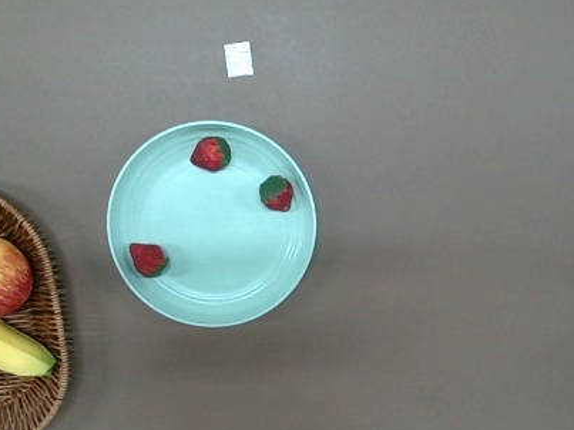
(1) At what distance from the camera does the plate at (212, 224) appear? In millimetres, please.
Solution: 543
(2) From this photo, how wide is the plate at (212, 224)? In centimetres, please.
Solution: 19.9
